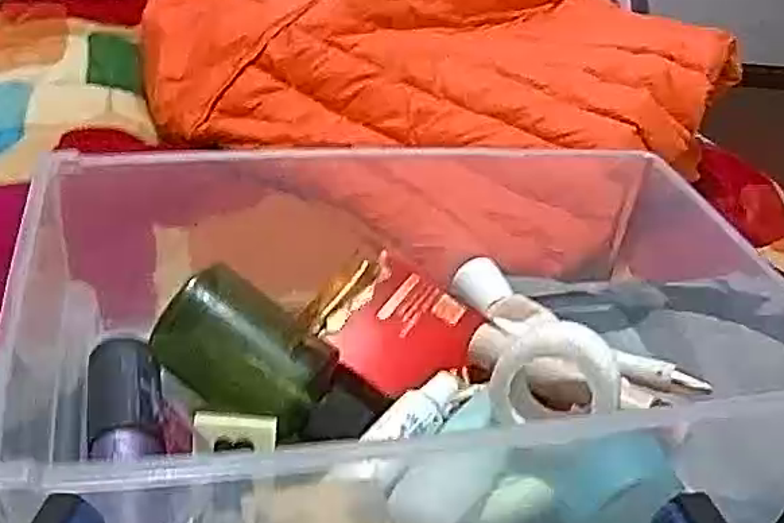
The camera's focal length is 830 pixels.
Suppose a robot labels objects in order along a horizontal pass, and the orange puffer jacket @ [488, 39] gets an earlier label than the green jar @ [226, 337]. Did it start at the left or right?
right
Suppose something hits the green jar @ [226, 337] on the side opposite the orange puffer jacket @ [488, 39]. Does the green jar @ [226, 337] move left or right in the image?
right
